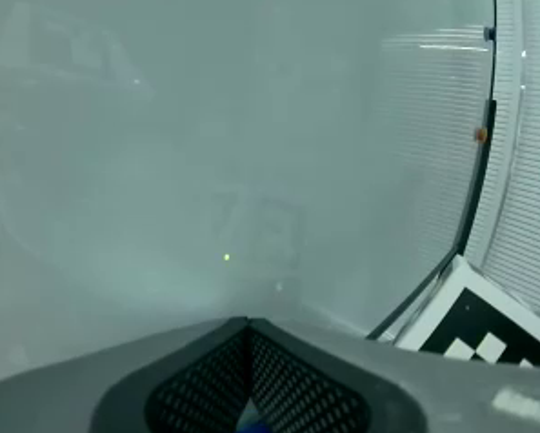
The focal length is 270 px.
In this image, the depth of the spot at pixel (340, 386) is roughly 66 mm.
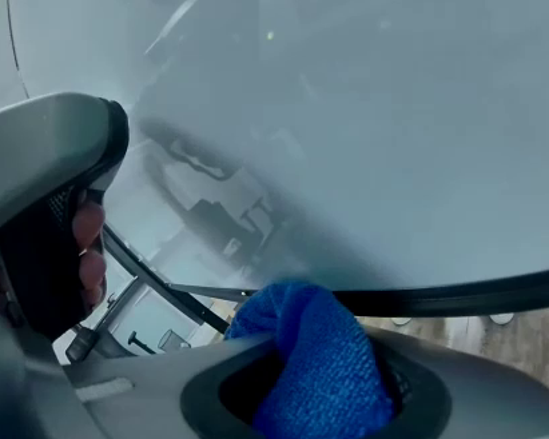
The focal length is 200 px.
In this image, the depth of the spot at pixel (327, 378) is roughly 57 mm.
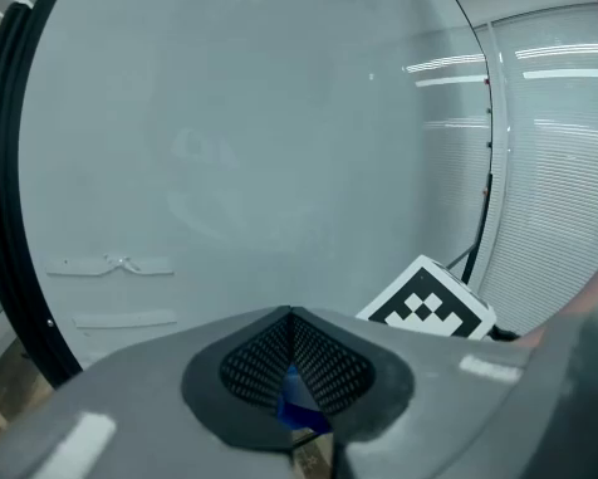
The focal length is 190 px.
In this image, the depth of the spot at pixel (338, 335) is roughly 78 mm.
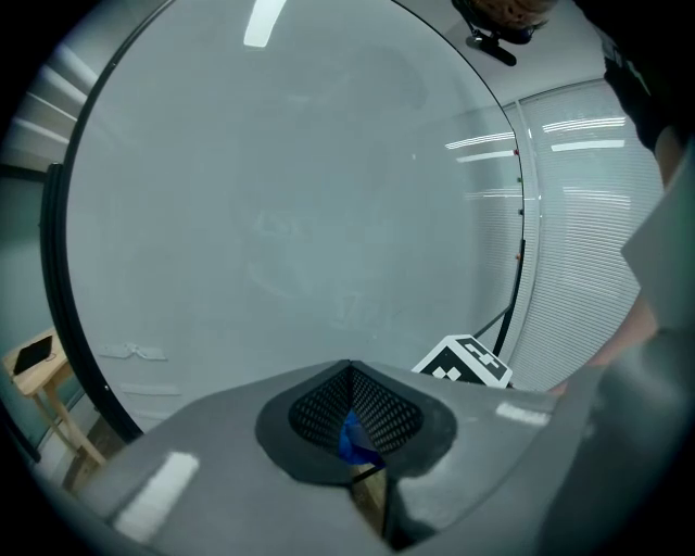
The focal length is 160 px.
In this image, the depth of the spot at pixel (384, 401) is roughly 69 mm.
